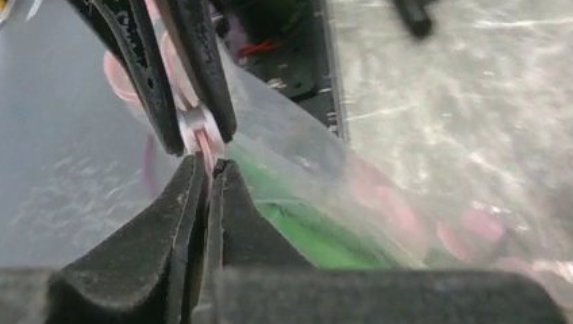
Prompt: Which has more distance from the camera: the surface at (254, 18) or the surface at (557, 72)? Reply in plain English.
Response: The surface at (254, 18) lies farther out.

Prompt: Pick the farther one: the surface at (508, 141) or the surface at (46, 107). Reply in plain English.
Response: The surface at (46, 107) is the more distant one.

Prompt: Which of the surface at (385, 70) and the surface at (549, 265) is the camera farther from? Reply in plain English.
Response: That would be the surface at (385, 70).

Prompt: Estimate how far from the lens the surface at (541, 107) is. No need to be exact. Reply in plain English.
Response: That's 430 mm.

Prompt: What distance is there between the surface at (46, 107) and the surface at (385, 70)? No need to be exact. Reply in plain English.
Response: They're about 422 mm apart.

